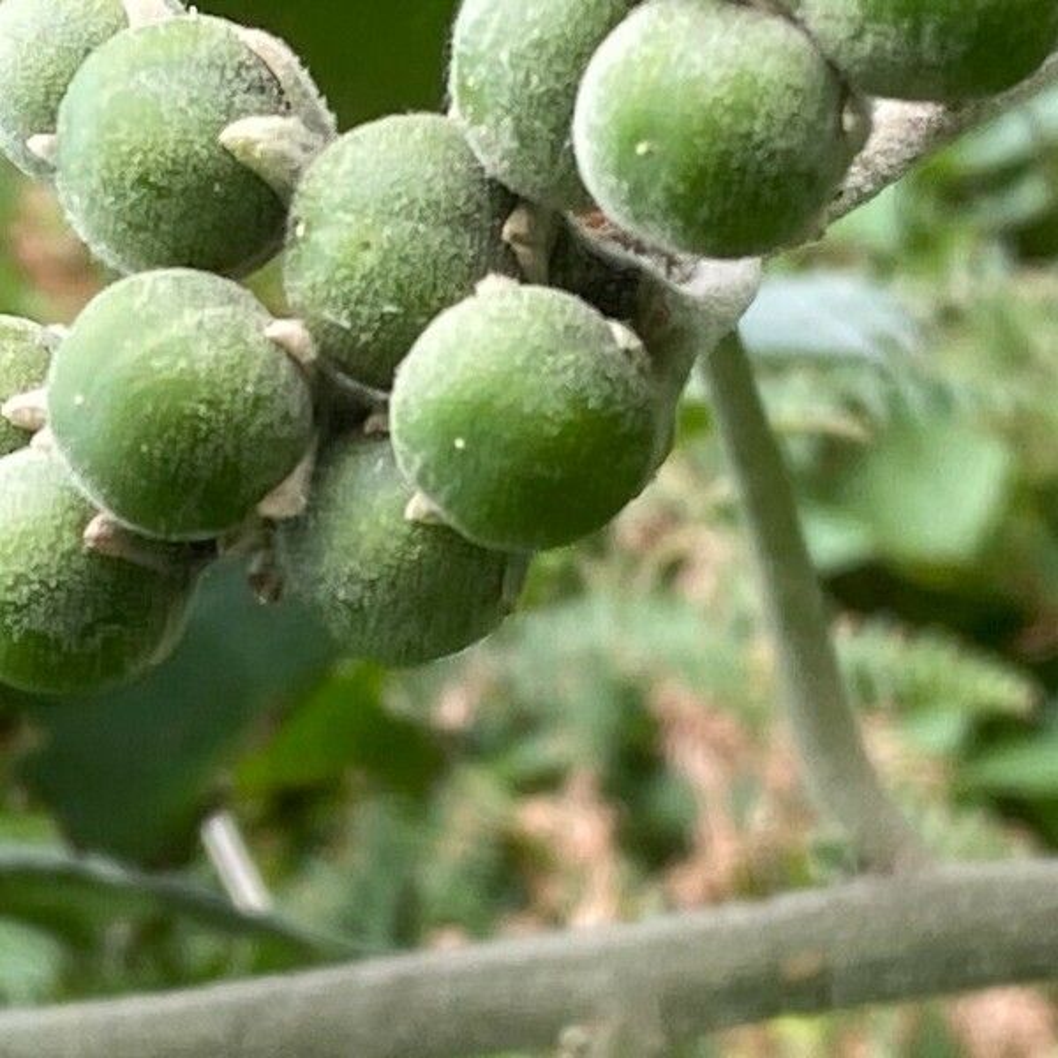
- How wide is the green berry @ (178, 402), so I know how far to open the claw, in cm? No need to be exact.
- Close to 1cm.
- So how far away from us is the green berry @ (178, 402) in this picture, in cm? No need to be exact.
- It's 13cm away.
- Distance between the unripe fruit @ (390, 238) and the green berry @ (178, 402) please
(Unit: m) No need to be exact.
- Close to 0.01m.
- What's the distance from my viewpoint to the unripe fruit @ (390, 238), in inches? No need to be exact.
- 5in from the camera.
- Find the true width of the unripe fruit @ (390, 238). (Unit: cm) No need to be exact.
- Looks like 1cm.
